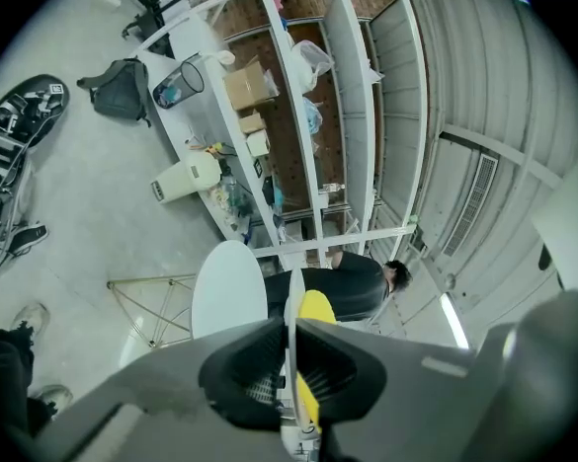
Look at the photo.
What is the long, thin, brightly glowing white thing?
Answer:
A ceiling light
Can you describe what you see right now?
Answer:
My black gripper fingers are over a gray surface beside white and yellow rounded items, in a room with cluttered shelves, a person in dark clothes and a backpack on the floor.
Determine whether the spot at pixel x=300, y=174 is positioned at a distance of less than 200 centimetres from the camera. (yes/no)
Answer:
yes
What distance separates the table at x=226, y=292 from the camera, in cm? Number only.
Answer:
42.6
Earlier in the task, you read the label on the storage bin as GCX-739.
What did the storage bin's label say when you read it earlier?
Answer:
The storage bin's label said GCX-739.
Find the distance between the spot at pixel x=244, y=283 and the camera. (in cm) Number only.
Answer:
54.1
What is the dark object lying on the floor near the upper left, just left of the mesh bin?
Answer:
A backpack
